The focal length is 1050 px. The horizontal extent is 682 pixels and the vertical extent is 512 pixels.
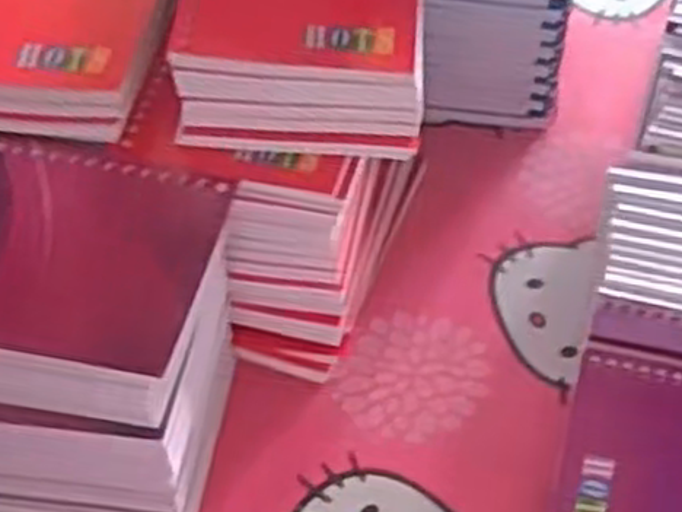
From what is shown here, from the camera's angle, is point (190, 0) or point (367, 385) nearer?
point (190, 0)

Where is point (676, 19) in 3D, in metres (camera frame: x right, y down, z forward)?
(0.153, -0.107, 0.468)

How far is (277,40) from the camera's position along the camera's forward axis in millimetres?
358

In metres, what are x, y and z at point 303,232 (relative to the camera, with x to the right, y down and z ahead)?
(-0.013, -0.008, 0.386)

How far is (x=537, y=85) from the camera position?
1.700ft

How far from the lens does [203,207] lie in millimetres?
357

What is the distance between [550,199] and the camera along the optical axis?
1.660ft

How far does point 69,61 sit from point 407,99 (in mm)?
114

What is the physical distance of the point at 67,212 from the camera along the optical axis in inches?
14.02

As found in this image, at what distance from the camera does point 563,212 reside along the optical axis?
502mm

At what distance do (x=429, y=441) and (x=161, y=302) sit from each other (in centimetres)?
14.4

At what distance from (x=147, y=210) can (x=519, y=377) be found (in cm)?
17.9

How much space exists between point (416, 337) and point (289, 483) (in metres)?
0.086

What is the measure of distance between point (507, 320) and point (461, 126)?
0.388 ft

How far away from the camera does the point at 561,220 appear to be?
1.637 ft

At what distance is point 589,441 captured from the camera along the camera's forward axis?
39.3 centimetres

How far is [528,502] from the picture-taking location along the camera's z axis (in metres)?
0.409

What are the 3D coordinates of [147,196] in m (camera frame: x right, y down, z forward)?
(-0.062, -0.019, 0.356)
